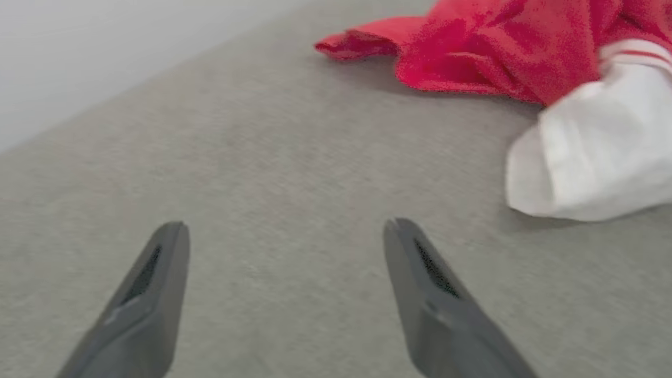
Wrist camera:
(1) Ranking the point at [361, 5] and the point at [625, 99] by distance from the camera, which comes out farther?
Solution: the point at [361, 5]
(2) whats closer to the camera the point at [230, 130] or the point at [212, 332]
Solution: the point at [212, 332]
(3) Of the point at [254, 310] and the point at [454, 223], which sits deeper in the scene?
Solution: the point at [454, 223]
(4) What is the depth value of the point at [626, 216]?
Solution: 29.0 cm
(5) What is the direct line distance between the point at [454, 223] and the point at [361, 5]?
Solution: 27.6 cm
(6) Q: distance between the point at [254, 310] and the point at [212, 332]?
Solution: 2.1 cm
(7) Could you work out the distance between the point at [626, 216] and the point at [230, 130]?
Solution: 24.0 cm
